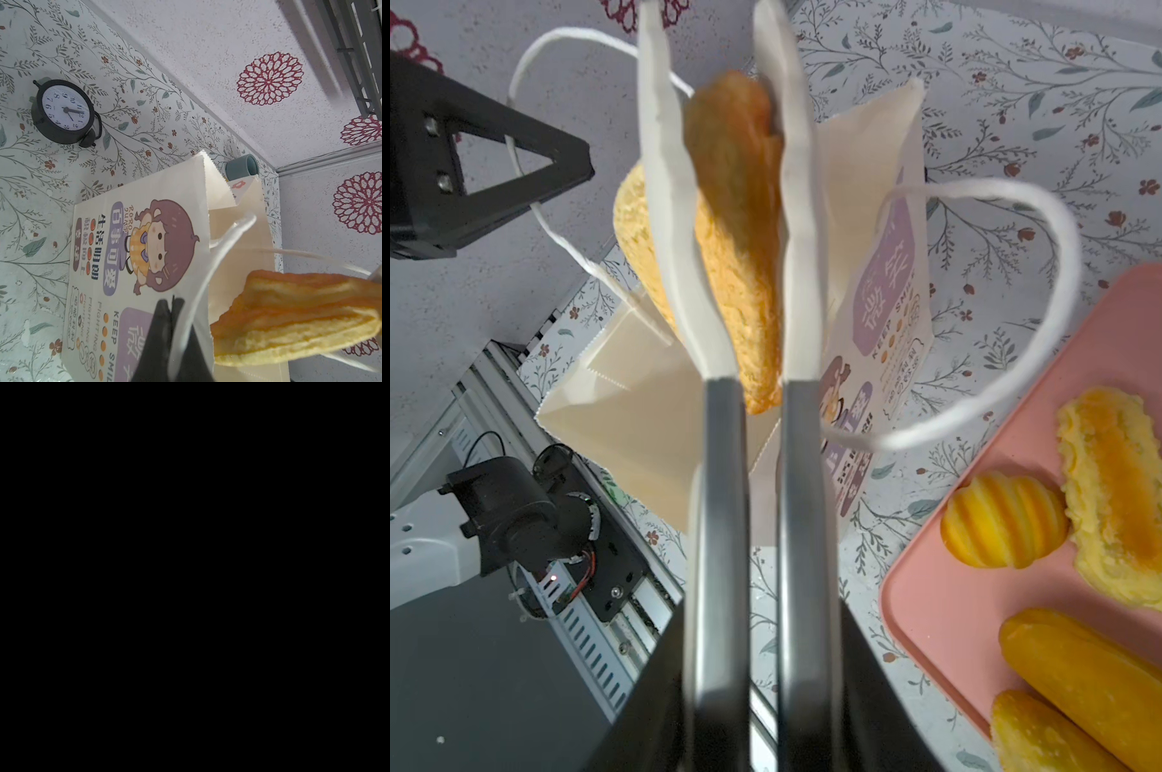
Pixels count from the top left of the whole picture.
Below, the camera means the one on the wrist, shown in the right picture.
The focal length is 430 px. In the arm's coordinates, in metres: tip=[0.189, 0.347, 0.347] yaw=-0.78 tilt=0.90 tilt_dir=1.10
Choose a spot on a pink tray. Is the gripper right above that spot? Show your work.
Pink tray: at (939, 601)
Going straight down, the gripper lands at: (893, 573)
Gap right in the image ≈ 0.033 m
Gap up in the image ≈ -0.021 m
Image right, in the arm's axes = (cos(yaw), sin(yaw)) = (cos(-0.78), sin(-0.78)) = (0.711, -0.703)
Image up, in the arm's axes = (-sin(yaw), cos(yaw)) = (0.703, 0.711)
Move = gap right · image right + gap up · image up = 0.033 · (0.711, -0.703) + (-0.021) · (0.703, 0.711) = (0.009, -0.038) m
Goal = tip + move = (0.189, 0.347) + (0.009, -0.038) = (0.198, 0.309) m
Length of the move = √(0.009² + (-0.038)²) = 0.039 m
Lined up (within 0.02 m)? 0.039 ≥ 0.02, so no
